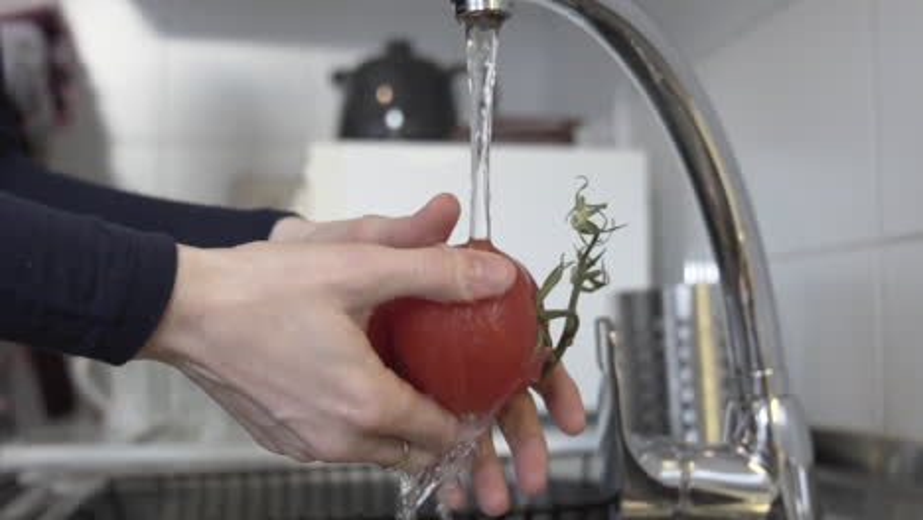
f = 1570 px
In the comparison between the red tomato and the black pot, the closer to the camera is the red tomato.
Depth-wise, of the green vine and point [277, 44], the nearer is the green vine.
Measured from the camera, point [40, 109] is 2.2 m away.
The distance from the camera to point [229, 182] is 2.3 m.
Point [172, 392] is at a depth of 2.1 m.
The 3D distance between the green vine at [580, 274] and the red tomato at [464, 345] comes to 0.1 m.
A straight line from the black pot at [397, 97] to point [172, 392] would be 0.5 m long.
